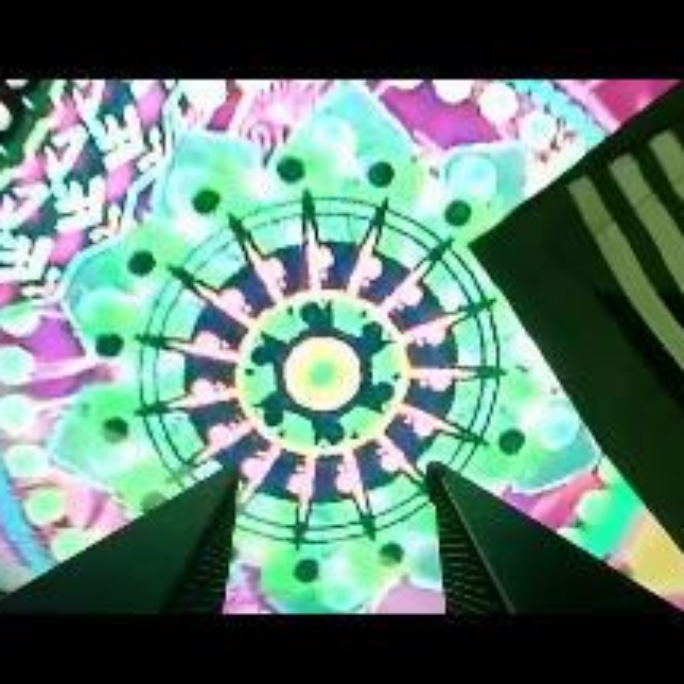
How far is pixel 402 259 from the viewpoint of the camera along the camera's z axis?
0.291 m

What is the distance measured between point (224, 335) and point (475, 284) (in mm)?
97

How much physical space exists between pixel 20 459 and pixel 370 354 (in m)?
0.142

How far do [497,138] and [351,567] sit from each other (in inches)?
6.91

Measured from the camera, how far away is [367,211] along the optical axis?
0.945 ft

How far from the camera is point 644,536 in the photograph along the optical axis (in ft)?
1.016

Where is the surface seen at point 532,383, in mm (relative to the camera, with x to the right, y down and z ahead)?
(74, 16, 299)

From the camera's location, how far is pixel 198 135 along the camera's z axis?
0.924 feet

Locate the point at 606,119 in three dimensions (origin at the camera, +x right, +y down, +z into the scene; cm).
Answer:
(9.8, -8.2, 28.9)

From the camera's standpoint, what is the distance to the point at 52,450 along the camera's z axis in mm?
293

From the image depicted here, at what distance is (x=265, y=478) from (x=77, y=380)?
0.082 meters

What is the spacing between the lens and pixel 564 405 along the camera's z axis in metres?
0.301

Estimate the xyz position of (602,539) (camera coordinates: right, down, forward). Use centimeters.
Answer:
(10.5, 7.9, 30.9)

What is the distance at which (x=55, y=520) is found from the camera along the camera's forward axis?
0.296 meters

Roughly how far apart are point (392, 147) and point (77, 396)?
152 millimetres

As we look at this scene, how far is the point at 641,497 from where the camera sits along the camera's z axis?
307 millimetres

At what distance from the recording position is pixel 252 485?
0.298 meters

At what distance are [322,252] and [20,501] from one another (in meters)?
0.153
